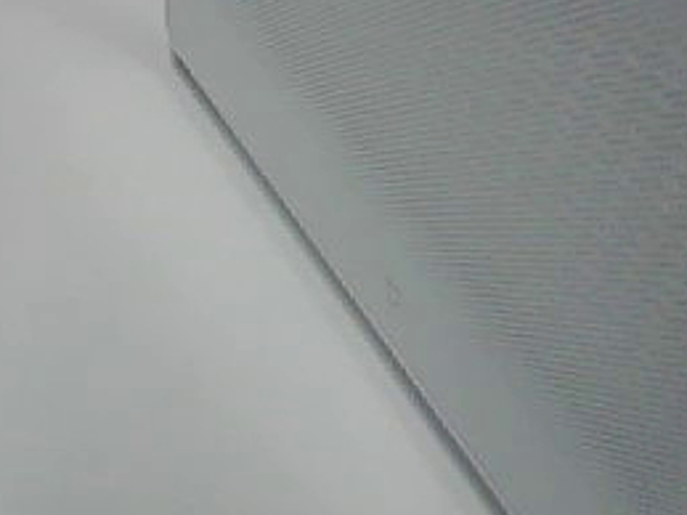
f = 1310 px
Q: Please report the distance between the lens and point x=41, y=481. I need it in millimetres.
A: 416 millimetres.
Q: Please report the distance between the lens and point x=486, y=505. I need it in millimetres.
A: 425 millimetres.
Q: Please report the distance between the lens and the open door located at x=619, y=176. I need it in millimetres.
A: 305 millimetres.
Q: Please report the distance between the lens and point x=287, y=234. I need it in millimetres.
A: 492 millimetres.
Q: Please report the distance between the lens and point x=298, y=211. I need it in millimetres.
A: 485 millimetres.
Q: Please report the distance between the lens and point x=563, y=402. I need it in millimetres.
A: 363 millimetres.
